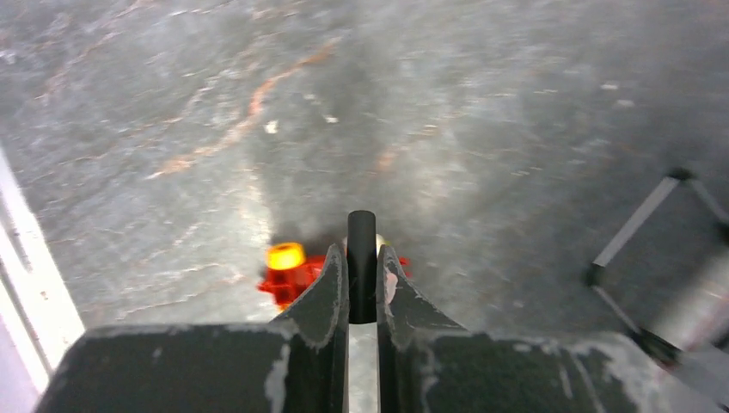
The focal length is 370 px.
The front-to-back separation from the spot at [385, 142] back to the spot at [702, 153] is 7.2 centimeters.
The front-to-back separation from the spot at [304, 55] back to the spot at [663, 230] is 10.4 centimeters.
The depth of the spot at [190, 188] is 28.9 centimeters.
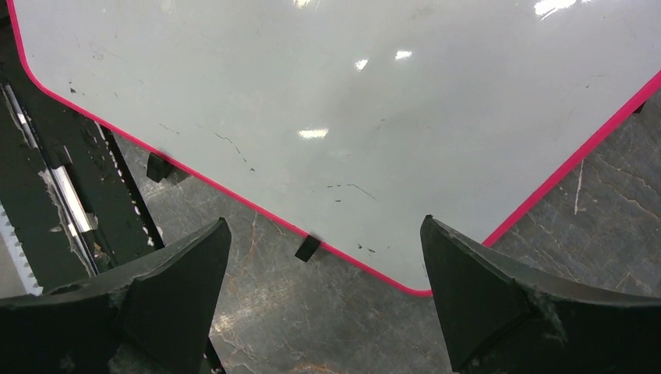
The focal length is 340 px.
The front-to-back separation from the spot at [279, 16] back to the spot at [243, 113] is 4.7 centimeters.
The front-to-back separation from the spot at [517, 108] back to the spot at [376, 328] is 12.9 centimeters.
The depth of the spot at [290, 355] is 31.6 centimeters.
